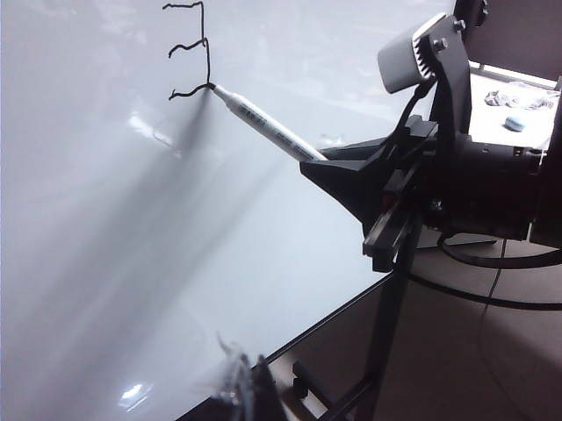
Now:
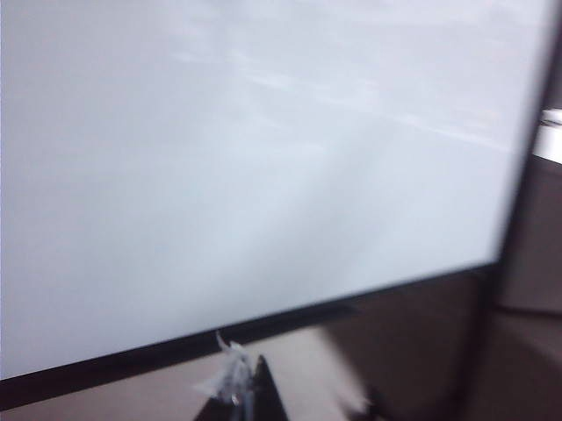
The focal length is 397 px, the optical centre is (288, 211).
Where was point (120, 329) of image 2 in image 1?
out of view
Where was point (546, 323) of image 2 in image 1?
[445, 258]
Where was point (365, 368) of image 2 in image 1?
hidden
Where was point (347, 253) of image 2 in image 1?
[253, 334]
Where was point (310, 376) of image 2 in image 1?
hidden
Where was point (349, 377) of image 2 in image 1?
hidden
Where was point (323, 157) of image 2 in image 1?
[208, 269]
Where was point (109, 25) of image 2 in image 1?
out of view
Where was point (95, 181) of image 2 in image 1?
out of view
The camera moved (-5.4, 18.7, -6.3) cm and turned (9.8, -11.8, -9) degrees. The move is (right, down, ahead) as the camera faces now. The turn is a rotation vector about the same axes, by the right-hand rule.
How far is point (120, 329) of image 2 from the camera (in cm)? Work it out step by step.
Match in image 1: out of view, so can't triangulate
Estimated depth ≈ 44.5 cm
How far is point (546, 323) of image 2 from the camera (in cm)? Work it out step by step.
Match in image 1: (445, 258)
Lens distortion: small
Without the rotation = (445, 258) rotated by (-9.8, 11.8, 9) degrees = (542, 374)
Disparity in y = 374 - 323 = 51 px
Pixels from centre = 374 - 211 = 163 px
Depth = (focal length · move down - pixels from centre · move ahead) / disparity = (397 · 18.7 - 163 · (-6.3)) / 51 = (7423.9 - (-1026.9)) / 51 = 8450.8 / 51 = 165.7 cm
